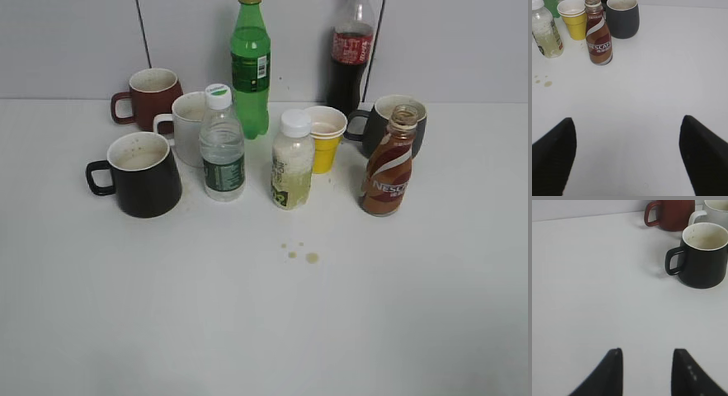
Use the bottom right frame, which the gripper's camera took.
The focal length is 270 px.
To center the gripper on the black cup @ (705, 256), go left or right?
Hmm, right.

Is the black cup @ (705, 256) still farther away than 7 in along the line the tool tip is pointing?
Yes

